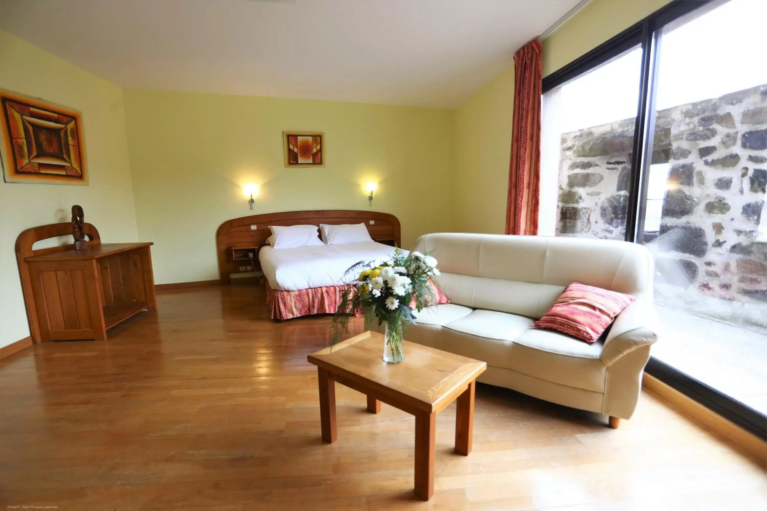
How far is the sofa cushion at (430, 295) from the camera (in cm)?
235.4
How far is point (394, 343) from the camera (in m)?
1.591
